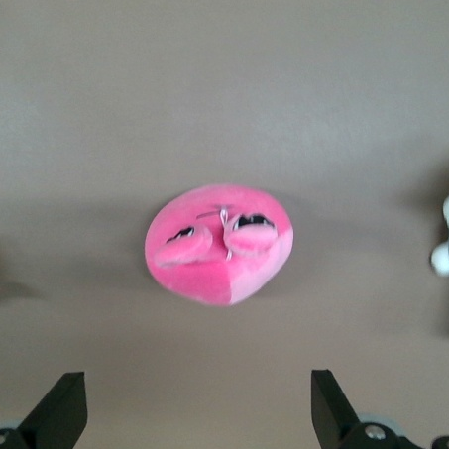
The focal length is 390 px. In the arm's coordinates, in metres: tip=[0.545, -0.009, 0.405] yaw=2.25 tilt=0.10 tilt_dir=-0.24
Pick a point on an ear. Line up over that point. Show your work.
Ear: at (189, 244)
Spot straight below the gripper: (230, 253)
Offset right in the picture ≈ -0.037 m
Offset up in the picture ≈ 0.017 m
Picture right, in the arm's axes = (cos(yaw), sin(yaw)) = (cos(2.25), sin(2.25)) = (-0.628, 0.778)
Picture up, in the arm's axes = (-sin(yaw), cos(yaw)) = (-0.778, -0.628)
Move = offset right · picture right + offset up · picture up = -0.037 · (-0.628, 0.778) + 0.017 · (-0.778, -0.628) = (0.010, -0.039) m
Goal = tip + move = (0.545, -0.009) + (0.010, -0.039) = (0.555, -0.048) m
Length of the move = √(0.010² + (-0.039)²) = 0.040 m
Lined up to begin with (within 0.02 m)? 0.040 ≥ 0.02, so no
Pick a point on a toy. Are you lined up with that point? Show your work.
Toy: at (220, 239)
Spot straight below the gripper: (230, 253)
Offset right in the picture ≈ -0.010 m
Offset up in the picture ≈ 0.016 m
Picture right, in the arm's axes = (cos(yaw), sin(yaw)) = (cos(2.25), sin(2.25)) = (-0.628, 0.778)
Picture up, in the arm's axes = (-sin(yaw), cos(yaw)) = (-0.778, -0.628)
Move = offset right · picture right + offset up · picture up = -0.010 · (-0.628, 0.778) + 0.016 · (-0.778, -0.628) = (-0.006, -0.018) m
Goal = tip + move = (0.545, -0.009) + (-0.006, -0.018) = (0.539, -0.027) m
Length of the move = √((-0.006)² + (-0.018)²) = 0.019 m
Lined up (within 0.02 m)? 0.019 < 0.02, so yes
